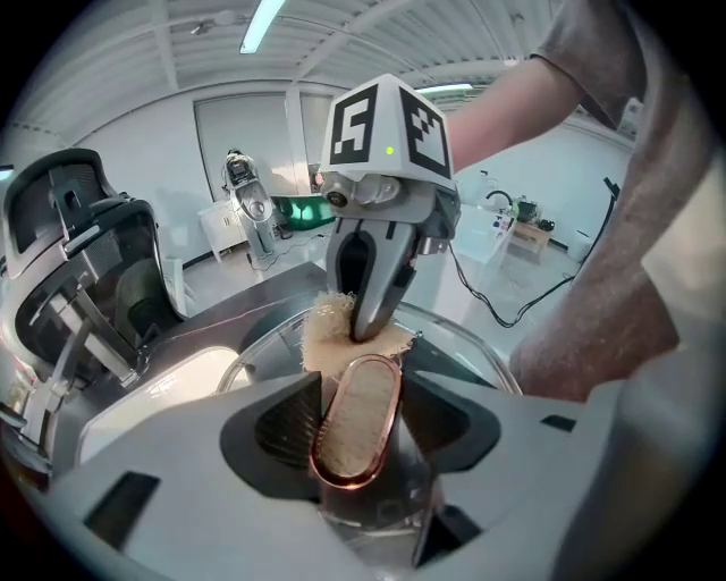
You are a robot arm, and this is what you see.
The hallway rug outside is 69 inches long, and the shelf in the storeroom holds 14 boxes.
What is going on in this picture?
In a bright white room, a hand-held gripper with black-and-white markers presses a beige fibrous pad close to a clear, round-rimmed item in front of you.

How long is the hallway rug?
The hallway rug is 69 inches long.

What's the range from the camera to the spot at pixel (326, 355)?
Estimated at 11.5cm.

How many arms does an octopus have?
An octopus has eight arms.

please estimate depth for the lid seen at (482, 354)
Roughly 16.4cm.

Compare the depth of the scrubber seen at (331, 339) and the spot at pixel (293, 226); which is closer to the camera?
The scrubber seen at (331, 339) is nearer the lens.

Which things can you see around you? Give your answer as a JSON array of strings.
["gripper with square markers", "beige fibrous pad", "clear lid with a rim", "oval handle with a copper-coloured edge", "white tray", "dark table", "black office chair", "person's arm", "black cable", "ceiling lights"]

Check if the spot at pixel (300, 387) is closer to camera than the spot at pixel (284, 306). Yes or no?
yes

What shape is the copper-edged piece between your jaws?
It is a long oval with rounded ends.

